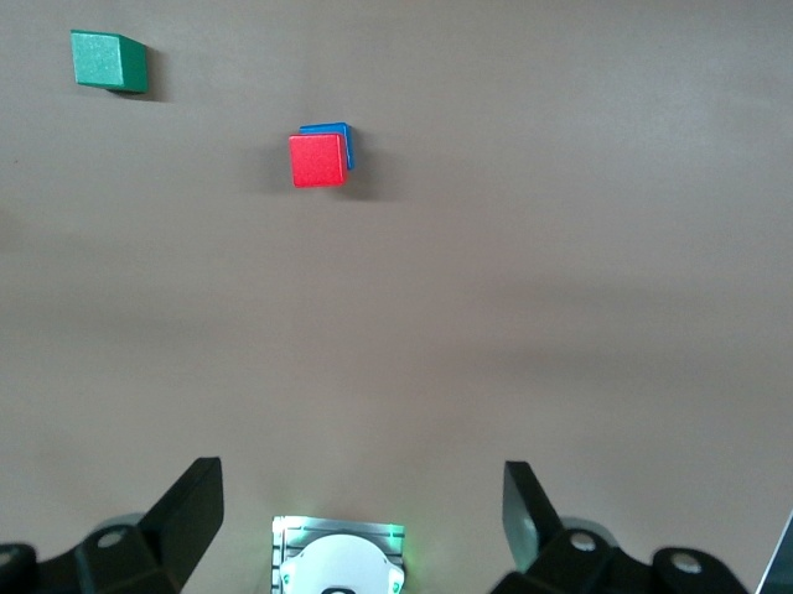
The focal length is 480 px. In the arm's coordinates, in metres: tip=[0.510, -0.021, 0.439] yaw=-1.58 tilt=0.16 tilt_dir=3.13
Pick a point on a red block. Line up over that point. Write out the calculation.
Red block: at (317, 161)
Going straight down, the gripper lands at: (387, 250)
Gap right in the picture ≈ -0.063 m
Gap up in the picture ≈ 0.106 m
Picture right, in the arm's axes = (cos(yaw), sin(yaw)) = (cos(-1.58), sin(-1.58)) = (-0.009, -1.000)
Picture up, in the arm's axes = (-sin(yaw), cos(yaw)) = (1.000, -0.009)
Move = gap right · picture right + gap up · picture up = -0.063 · (-0.009, -1.000) + 0.106 · (1.000, -0.009) = (0.107, 0.062) m
New position = tip + move = (0.510, -0.021) + (0.107, 0.062) = (0.617, 0.041) m
Distance to move = √(0.107² + 0.062²) = 0.124 m
Lined up already (within 0.02 m)? 0.124 ≥ 0.02, so no
